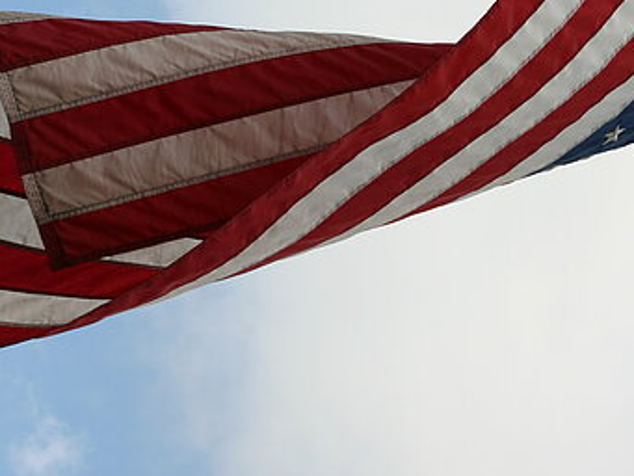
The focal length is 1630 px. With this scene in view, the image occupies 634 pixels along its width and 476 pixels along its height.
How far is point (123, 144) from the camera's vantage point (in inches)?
383

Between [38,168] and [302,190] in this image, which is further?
[38,168]

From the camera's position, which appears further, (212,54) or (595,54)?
(212,54)

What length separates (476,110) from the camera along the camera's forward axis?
26.9 ft

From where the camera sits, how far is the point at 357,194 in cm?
825

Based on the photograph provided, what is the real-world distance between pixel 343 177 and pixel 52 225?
2.23 meters

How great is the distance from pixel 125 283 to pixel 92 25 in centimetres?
161

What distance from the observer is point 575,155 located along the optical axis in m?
9.17

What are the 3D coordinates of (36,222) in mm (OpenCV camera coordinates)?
(-1690, -95, 9855)

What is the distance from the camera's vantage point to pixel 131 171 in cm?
972

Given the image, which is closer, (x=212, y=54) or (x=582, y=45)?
(x=582, y=45)

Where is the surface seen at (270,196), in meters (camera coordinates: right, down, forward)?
(-0.22, -0.20, 7.85)

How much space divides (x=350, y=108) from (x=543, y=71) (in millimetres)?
2089

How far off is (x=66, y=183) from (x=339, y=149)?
7.32 ft

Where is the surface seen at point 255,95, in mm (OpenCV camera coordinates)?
(-377, -874, 10016)

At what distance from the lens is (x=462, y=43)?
7.96 metres

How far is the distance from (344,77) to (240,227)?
255 centimetres

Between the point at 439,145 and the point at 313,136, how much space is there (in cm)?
188

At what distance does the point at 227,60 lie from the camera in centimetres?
1003

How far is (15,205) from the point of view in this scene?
1055 centimetres

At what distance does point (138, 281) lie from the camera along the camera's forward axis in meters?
10.1
